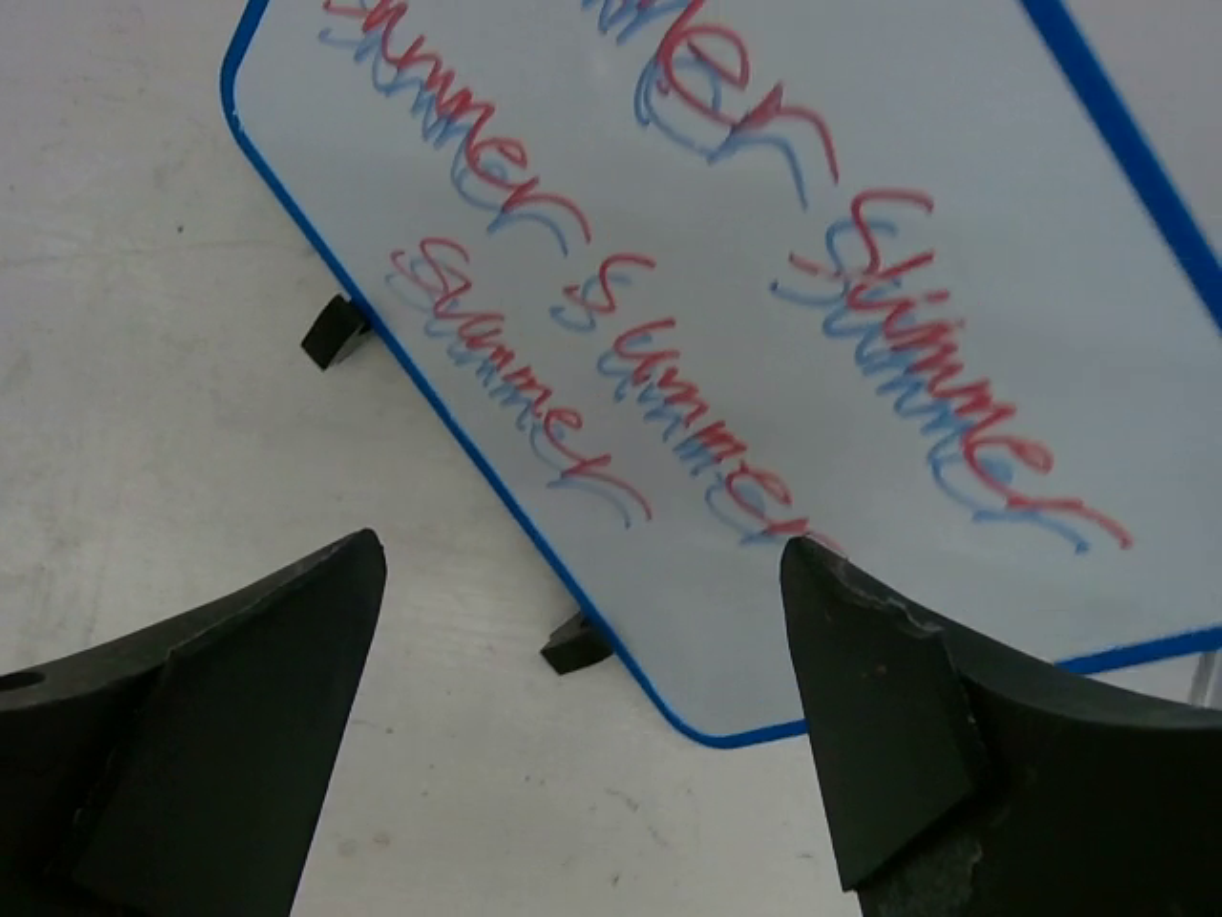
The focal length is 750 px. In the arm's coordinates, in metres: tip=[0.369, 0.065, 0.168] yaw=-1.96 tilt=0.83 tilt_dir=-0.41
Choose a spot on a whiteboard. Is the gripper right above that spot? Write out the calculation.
Whiteboard: at (736, 276)
Spot straight below the gripper: (585, 501)
Offset right in the picture ≈ 0.039 m
Offset up in the picture ≈ 0.065 m
Picture right, in the arm's axes = (cos(yaw), sin(yaw)) = (cos(-1.96), sin(-1.96)) = (-0.379, -0.925)
Picture up, in the arm's axes = (-sin(yaw), cos(yaw)) = (0.925, -0.379)
Move = offset right × picture right + offset up × picture up = 0.039 × (-0.379, -0.925) + 0.065 × (0.925, -0.379) = (0.045, -0.061) m
Goal = tip + move = (0.369, 0.065) + (0.045, -0.061) = (0.414, 0.004) m
Length of the move = √(0.045² + (-0.061)²) = 0.076 m
Lined up (within 0.02 m)? 0.076 ≥ 0.02, so no
